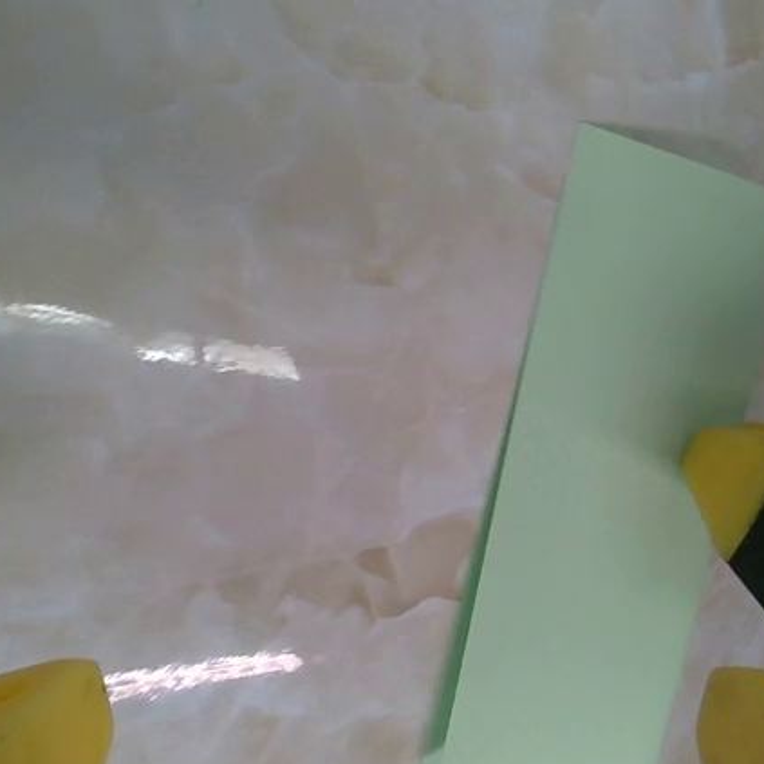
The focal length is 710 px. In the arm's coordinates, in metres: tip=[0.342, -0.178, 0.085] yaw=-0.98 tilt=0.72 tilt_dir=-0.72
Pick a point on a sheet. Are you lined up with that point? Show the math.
Sheet: at (629, 488)
Where the gripper would land if lowered vertically: (182, 529)
Offset right in the image ≈ 0.152 m
Offset up in the image ≈ -0.023 m, ignoring height (the point only appears above the landing spot because of the viewpoint)
Image right, in the arm's axes = (cos(yaw), sin(yaw)) = (cos(-0.98), sin(-0.98)) = (0.557, -0.830)
Image up, in the arm's axes = (-sin(yaw), cos(yaw)) = (0.830, 0.557)
Move = offset right × image right + offset up × image up = 0.152 × (0.557, -0.830) + (-0.023) × (0.830, 0.557) = (0.066, -0.139) m
New position = tip + move = (0.342, -0.178) + (0.066, -0.139) = (0.408, -0.317) m
Distance to move = √(0.066² + (-0.139)²) = 0.154 m
Lined up (within 0.02 m)? 0.154 ≥ 0.02, so no
